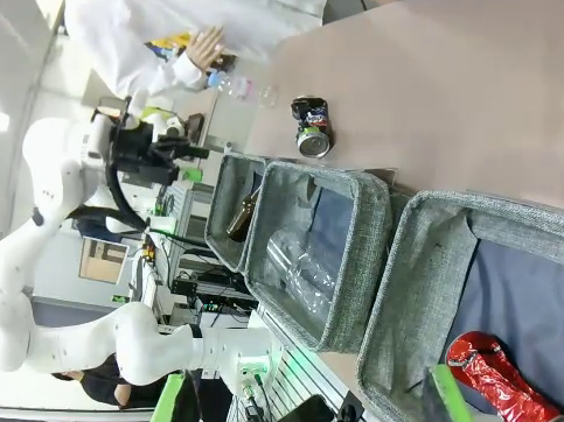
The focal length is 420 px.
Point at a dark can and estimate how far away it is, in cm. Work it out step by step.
Position in the image: (314, 138)
Edge pixels: (298, 129), (329, 124)
Size in pixels = sqrt((329 - 298)**2 + (129 - 124)**2) = 31 px
Physical size ~ 5.6 cm
Distance = focal length * physical size / size in pixels = 420 * 5.6 / 31 = 75.9 cm
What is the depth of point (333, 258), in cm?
65.6
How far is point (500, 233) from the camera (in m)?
0.38
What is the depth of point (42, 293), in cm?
495.0
